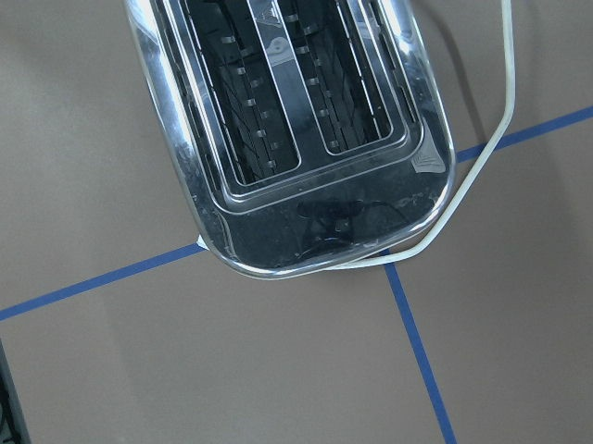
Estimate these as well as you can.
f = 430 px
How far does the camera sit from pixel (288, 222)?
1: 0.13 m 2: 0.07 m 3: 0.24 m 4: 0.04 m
3
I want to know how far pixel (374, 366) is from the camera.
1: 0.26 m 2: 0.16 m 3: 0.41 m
3
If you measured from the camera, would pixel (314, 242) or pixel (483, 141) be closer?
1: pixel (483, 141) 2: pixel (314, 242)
2
